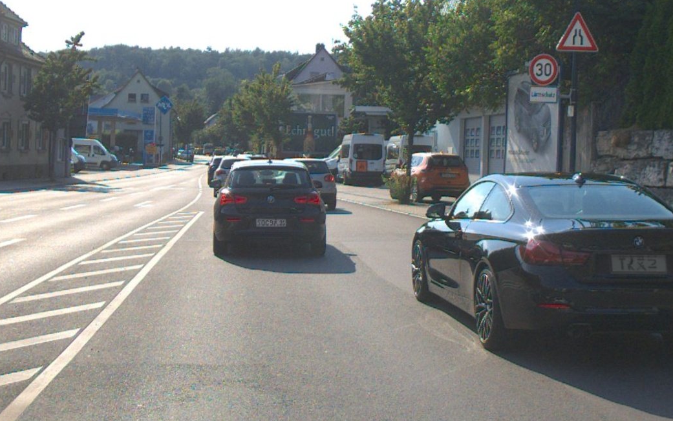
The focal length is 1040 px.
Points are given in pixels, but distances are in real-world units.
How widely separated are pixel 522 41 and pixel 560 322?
19273 millimetres

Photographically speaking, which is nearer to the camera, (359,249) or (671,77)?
(359,249)

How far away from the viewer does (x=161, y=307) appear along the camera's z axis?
35.4 feet

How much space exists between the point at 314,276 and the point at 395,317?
11.1 ft

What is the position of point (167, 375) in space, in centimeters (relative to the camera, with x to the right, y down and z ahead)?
(-120, 112, 743)

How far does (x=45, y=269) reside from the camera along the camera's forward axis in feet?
46.1

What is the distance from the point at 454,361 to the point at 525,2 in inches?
574

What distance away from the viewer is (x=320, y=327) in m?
9.57

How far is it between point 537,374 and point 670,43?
42.0ft

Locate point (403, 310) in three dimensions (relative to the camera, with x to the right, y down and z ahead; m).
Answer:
(0.68, 0.97, 10.82)

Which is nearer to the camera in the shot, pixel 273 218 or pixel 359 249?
pixel 273 218

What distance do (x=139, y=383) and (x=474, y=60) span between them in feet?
69.5

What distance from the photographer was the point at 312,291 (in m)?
12.1

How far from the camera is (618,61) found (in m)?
21.1

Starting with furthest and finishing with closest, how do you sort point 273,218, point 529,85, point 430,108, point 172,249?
point 430,108 → point 529,85 → point 172,249 → point 273,218

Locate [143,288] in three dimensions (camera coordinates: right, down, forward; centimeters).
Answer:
(-226, 87, 1215)

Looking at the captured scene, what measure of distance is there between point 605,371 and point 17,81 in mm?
53441

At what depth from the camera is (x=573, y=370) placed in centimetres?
780

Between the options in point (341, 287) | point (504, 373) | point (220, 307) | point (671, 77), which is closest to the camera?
point (504, 373)

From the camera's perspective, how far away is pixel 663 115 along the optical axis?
18.9 metres

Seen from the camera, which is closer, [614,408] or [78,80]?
[614,408]

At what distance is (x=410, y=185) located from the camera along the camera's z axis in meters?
34.7

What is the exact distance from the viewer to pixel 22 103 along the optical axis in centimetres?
5790
